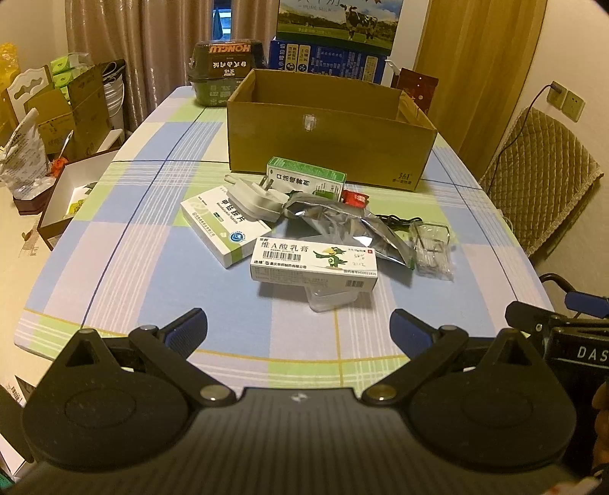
distance from camera to the crumpled silver foil pouch near (342, 223)?
=> Its depth is about 0.339 meters.
Please tell me the depth of the flat white tablet box near (225, 230) as seen from the camera.
=> I'd say 0.340 meters.
distance from camera to the bench near (113, 274)?
=> 0.301 meters, roughly.
What's the straight distance from the green bird near (334, 259) over to the white plug adapter near (257, 200)?
=> Somewhere around 0.129 meters.
How much distance separates the camera from the open cardboard box near (331, 149)?
=> 0.432 meters from the camera.
